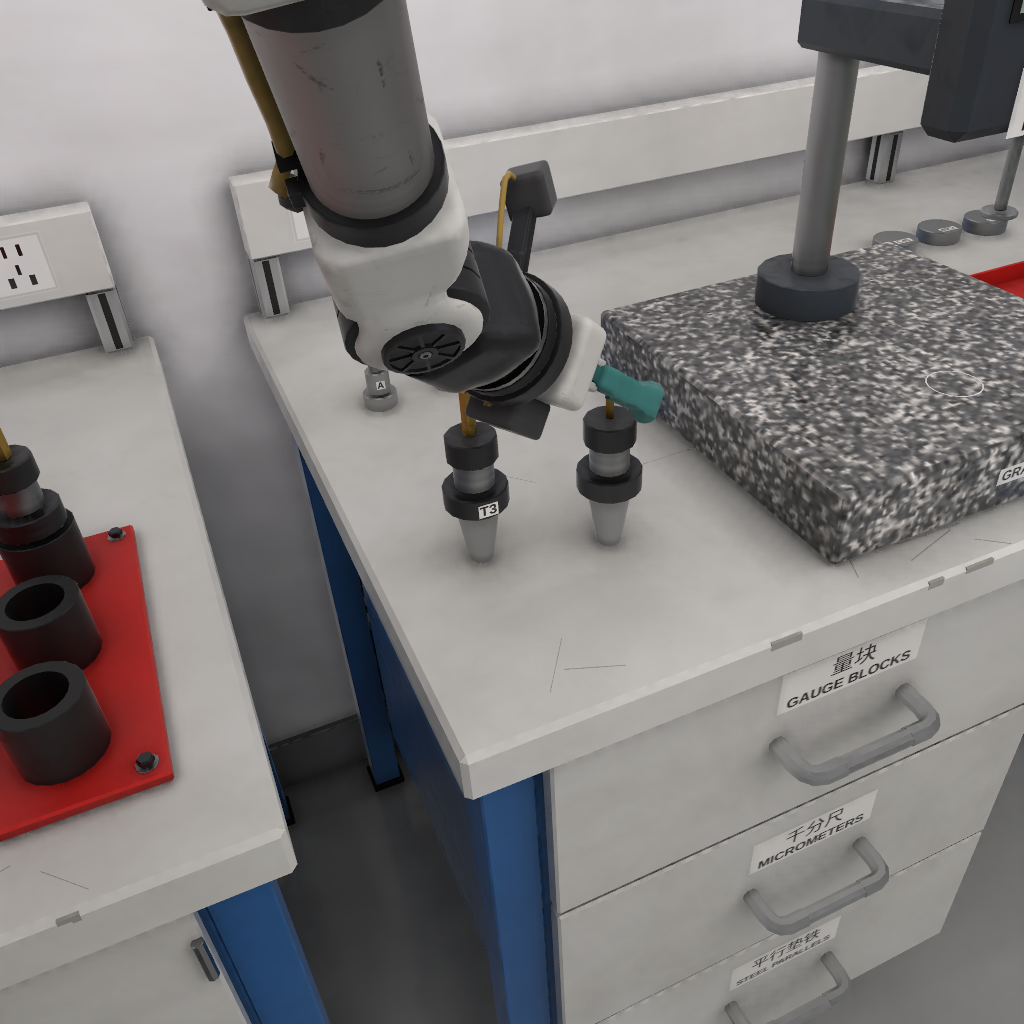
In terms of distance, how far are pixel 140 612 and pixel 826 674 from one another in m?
0.486

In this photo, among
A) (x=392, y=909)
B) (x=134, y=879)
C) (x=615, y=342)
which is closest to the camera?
(x=134, y=879)

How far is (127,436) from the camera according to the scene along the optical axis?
0.826 metres

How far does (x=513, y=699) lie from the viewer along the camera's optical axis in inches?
21.47

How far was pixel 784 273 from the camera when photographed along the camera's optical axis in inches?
32.02

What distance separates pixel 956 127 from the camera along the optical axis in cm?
54.9

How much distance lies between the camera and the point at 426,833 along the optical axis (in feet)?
4.567

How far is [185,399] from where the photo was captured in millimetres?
1072

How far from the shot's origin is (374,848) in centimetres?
137.6

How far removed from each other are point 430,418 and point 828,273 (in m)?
0.378

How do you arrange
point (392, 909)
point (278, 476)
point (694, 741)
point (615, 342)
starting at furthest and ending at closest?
1. point (392, 909)
2. point (278, 476)
3. point (615, 342)
4. point (694, 741)

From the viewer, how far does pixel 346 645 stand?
1272 mm

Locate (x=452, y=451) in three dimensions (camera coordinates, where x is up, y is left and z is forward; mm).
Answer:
(39, 39, 588)

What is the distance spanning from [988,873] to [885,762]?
692mm

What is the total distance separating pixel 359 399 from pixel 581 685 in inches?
16.38

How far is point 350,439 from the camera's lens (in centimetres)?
79.9

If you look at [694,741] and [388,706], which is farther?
[388,706]

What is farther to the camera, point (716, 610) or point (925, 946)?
point (925, 946)

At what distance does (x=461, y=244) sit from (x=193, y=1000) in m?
0.498

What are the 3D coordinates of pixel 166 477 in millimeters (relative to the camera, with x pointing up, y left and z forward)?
(29, 292, 766)

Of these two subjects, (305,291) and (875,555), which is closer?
(875,555)

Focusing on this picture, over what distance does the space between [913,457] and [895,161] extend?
0.822 metres

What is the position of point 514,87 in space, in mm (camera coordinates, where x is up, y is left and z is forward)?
(484, -3, 1034)
